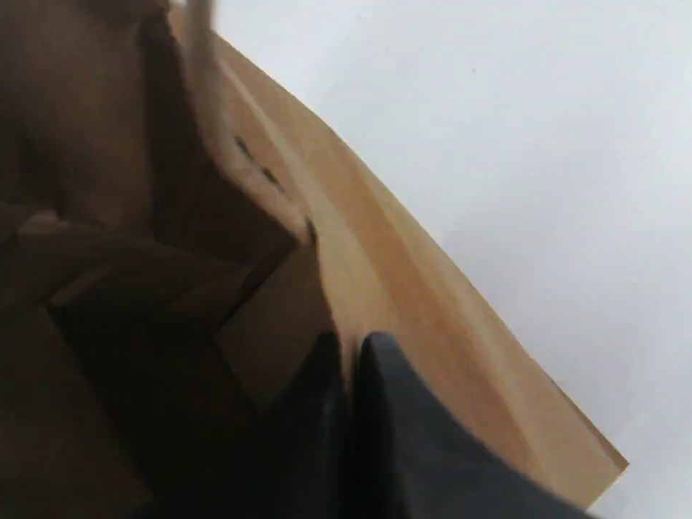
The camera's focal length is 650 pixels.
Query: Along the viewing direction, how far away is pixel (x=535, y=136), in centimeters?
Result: 39.9cm
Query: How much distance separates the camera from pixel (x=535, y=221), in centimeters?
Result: 38.6cm
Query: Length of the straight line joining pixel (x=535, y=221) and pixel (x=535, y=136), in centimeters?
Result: 5.5cm
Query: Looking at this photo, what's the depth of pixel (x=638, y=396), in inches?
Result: 13.4in
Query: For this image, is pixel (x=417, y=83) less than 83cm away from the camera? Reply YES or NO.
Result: YES
